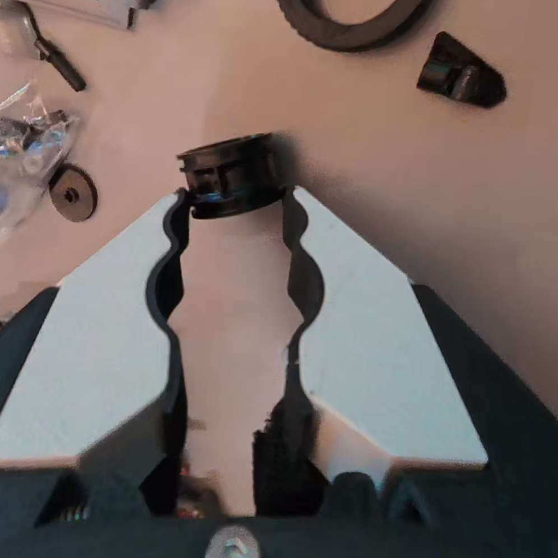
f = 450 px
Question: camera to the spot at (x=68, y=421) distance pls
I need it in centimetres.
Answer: 6.7 cm

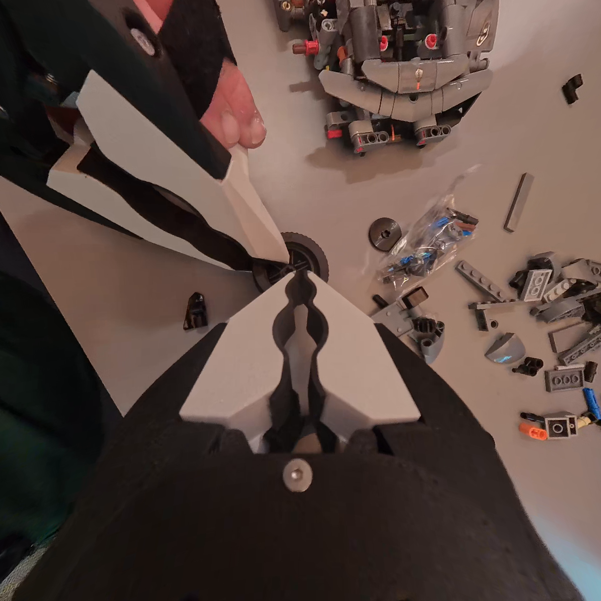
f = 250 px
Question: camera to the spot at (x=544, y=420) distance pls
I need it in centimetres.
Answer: 18.9 cm

